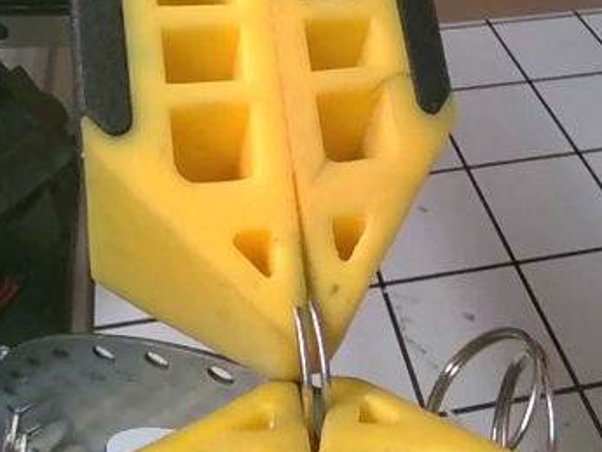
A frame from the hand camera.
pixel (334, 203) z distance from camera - 8.9 cm.
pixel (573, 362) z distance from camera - 45.3 cm.
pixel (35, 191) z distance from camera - 42.6 cm.
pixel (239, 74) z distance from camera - 9.1 cm.
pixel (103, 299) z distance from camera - 48.0 cm.
